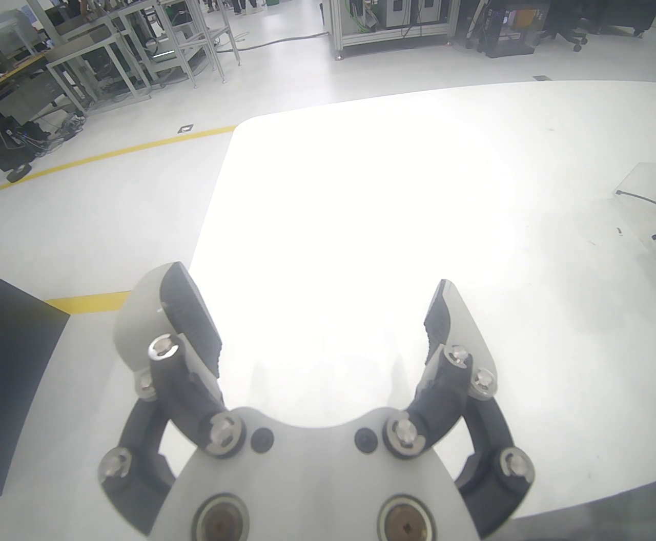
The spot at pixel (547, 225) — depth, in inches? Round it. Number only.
10
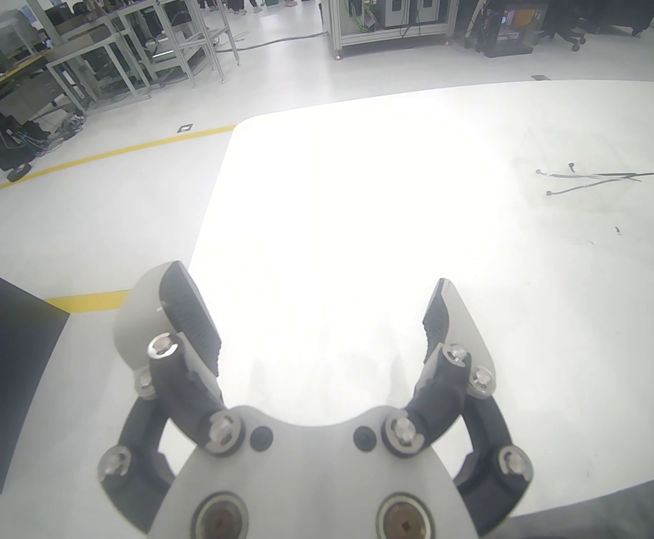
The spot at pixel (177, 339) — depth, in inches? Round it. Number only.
3
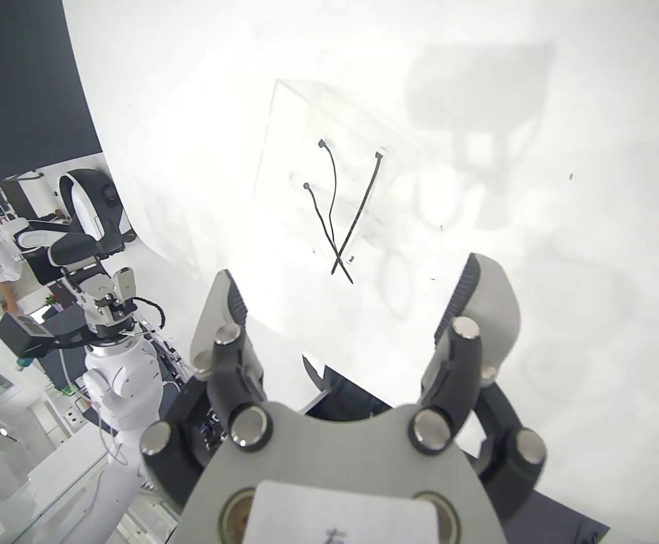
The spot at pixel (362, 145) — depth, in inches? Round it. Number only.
7
